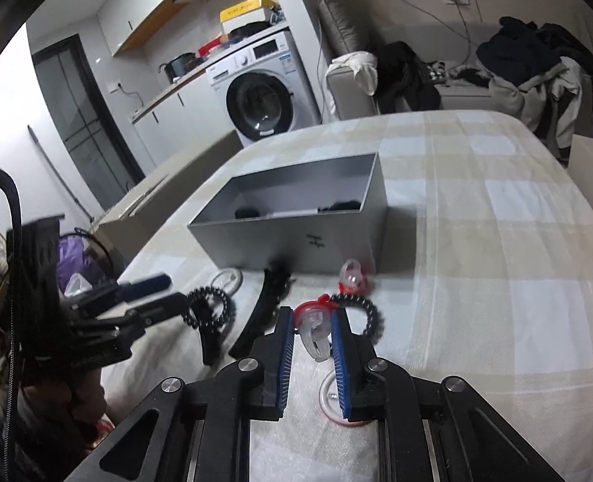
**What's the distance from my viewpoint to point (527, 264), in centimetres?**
That's 14.1 centimetres.

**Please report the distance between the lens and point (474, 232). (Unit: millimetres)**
It's about 189 millimetres away.

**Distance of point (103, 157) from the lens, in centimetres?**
Roughly 174.1 centimetres from the viewpoint.

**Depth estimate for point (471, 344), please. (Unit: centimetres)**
Looks like 12.5 centimetres.

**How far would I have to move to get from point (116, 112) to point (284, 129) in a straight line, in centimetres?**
My estimate is 177.1 centimetres.

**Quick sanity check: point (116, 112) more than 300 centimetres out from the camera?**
no

